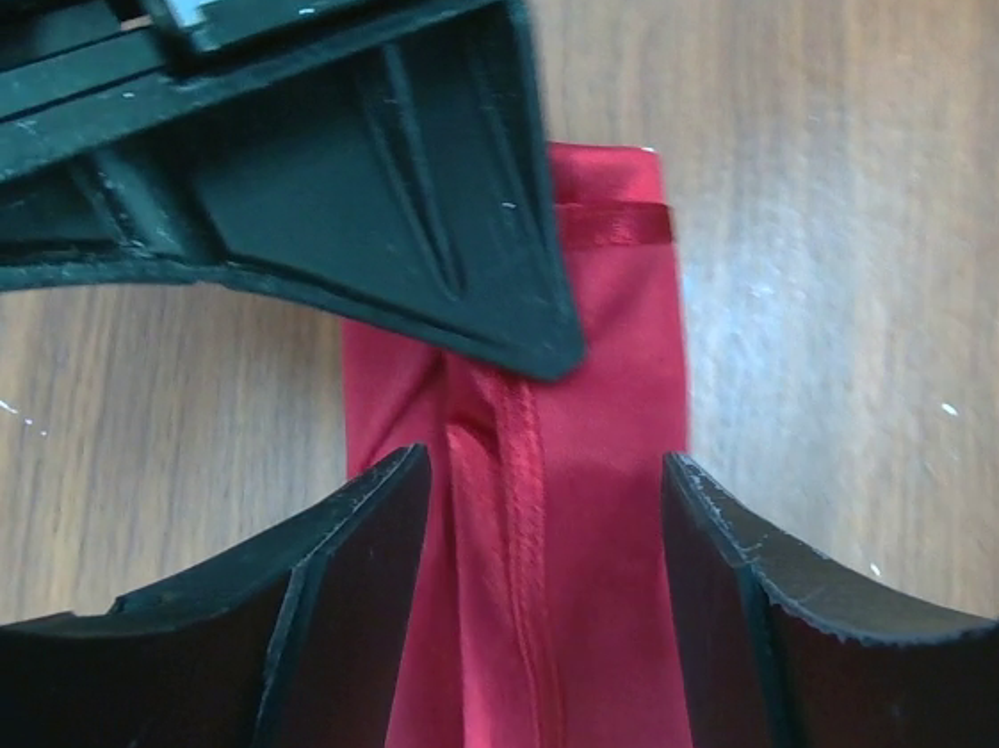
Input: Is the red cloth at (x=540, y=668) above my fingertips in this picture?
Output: no
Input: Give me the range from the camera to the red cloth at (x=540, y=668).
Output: about 161 millimeters
